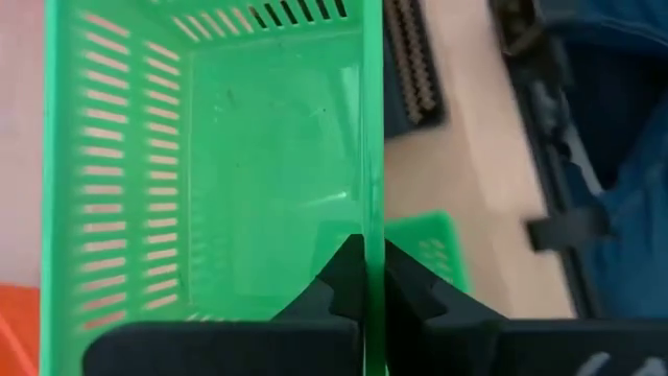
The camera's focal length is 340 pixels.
How far is the surface at (58, 302) from me, looking through this camera in cm? Round it. Answer in JSON.
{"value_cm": 11}

Give the 3D distance separating the surface at (184, 140) and the surface at (516, 62). Report lengths in cm. Round it. Answer in JSON.
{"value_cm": 24}

What's the length of the vector from the surface at (58, 302) to the surface at (31, 143) in cm? Round it. Answer in JSON.
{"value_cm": 23}

Which lies at the greater depth: the surface at (244, 90) or the surface at (491, 178)? Answer in JSON.
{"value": "surface at (491, 178)"}

